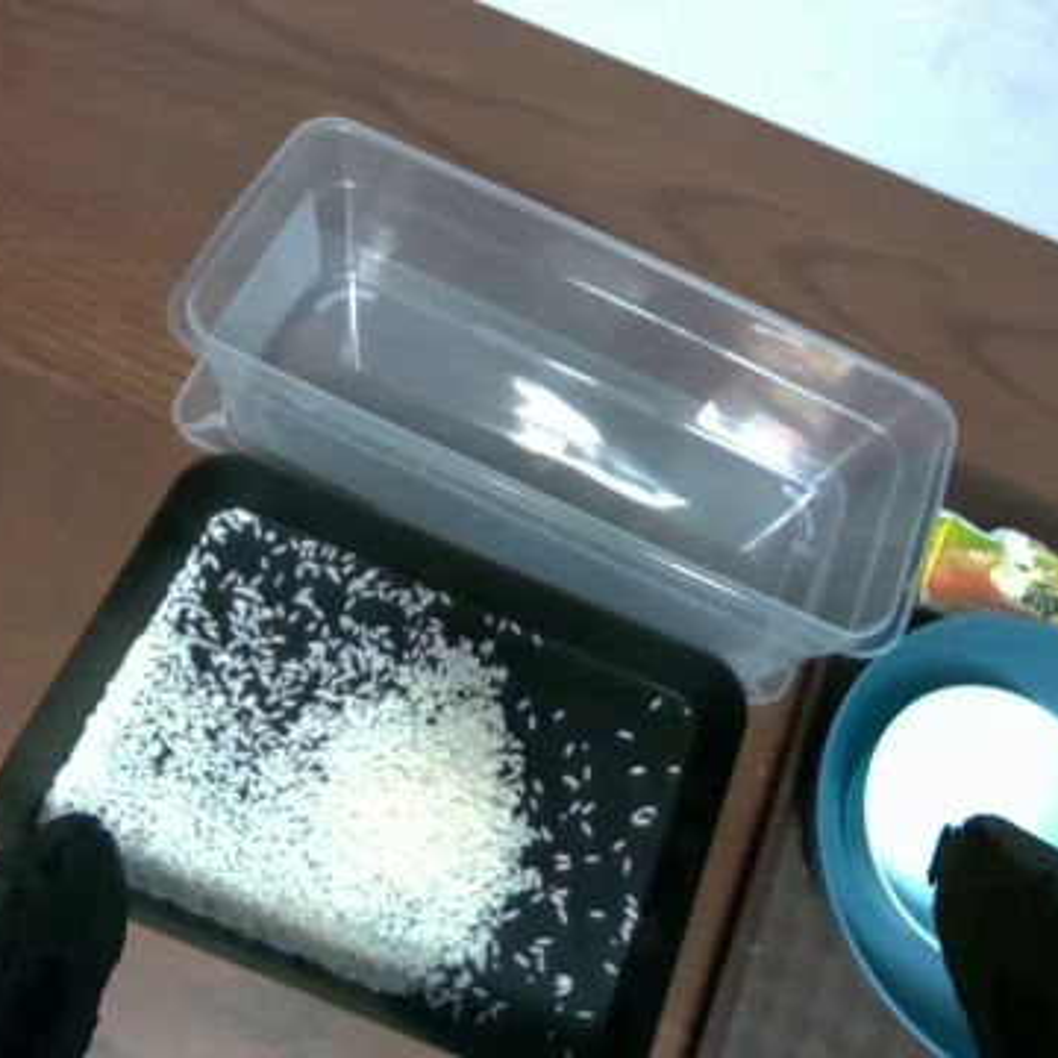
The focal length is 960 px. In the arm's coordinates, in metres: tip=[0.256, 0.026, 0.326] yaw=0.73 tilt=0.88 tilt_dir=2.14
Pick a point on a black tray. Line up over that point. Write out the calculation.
Black tray: at (601, 659)
Where the gripper would land: (377, 922)
Offset right in the picture ≈ 0.096 m
Offset up in the picture ≈ 0.117 m
Picture right, in the arm's axes = (cos(yaw), sin(yaw)) = (cos(0.73), sin(0.73)) = (0.745, 0.667)
Picture up, in the arm's axes = (-sin(yaw), cos(yaw)) = (-0.667, 0.745)
Move = offset right · picture right + offset up · picture up = 0.096 · (0.745, 0.667) + 0.117 · (-0.667, 0.745) = (-0.007, 0.151) m
New position = tip + move = (0.256, 0.026) + (-0.007, 0.151) = (0.249, 0.177) m
Distance to move = √((-0.007)² + 0.151²) = 0.151 m
Lined up before moving (within 0.02 m)? 0.151 ≥ 0.02, so no
